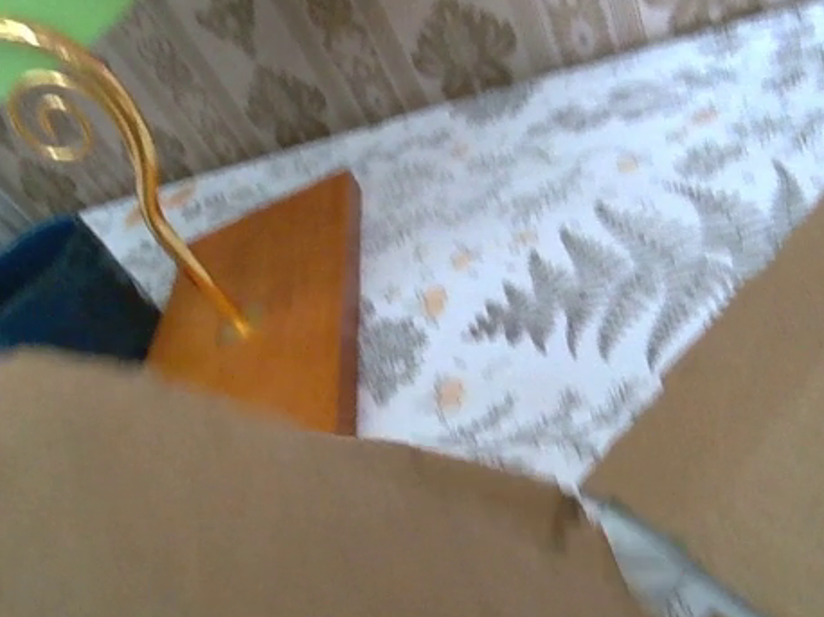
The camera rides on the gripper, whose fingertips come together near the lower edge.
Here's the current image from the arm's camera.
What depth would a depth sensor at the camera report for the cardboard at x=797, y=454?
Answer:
19.2 cm
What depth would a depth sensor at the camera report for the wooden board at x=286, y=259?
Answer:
37.6 cm
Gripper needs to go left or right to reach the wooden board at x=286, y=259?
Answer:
left
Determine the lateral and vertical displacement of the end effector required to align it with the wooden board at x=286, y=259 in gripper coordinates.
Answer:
left: 5.8 cm; down: 4.6 cm
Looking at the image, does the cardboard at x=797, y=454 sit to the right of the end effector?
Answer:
yes
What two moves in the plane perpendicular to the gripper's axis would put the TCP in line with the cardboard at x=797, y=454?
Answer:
right: 11.0 cm; down: 3.7 cm
